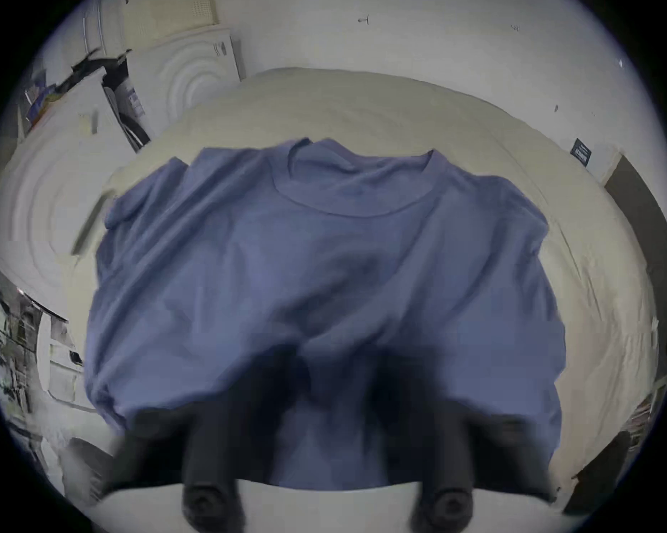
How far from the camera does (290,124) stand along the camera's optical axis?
246 millimetres

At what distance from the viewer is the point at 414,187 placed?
190mm

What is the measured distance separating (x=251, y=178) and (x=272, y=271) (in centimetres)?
10.8

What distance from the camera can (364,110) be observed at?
271 mm

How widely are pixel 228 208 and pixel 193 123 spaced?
0.375m

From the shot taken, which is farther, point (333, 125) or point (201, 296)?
point (333, 125)

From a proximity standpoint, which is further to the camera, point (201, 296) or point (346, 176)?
point (346, 176)

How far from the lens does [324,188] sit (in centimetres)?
18.9

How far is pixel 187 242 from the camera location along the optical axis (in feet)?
0.557

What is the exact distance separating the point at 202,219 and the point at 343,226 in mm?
141

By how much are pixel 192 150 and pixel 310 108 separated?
20.9 cm

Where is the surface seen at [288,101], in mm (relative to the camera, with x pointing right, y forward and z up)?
(-89, 314, 334)

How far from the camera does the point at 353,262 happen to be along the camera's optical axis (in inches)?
6.40

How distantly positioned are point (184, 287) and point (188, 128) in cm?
40.3

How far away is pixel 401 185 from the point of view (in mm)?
190

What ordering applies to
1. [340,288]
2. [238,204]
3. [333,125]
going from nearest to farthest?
[340,288] → [238,204] → [333,125]

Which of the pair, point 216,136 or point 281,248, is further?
point 216,136

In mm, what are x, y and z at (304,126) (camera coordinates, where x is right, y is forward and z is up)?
(-40, 239, 196)

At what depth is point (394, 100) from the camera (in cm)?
31.4

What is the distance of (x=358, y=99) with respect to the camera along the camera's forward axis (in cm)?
30.7

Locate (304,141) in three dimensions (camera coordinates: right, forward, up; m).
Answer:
(-0.034, 0.210, 0.148)

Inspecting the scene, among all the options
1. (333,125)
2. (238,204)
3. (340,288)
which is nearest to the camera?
(340,288)

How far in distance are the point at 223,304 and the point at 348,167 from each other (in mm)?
177
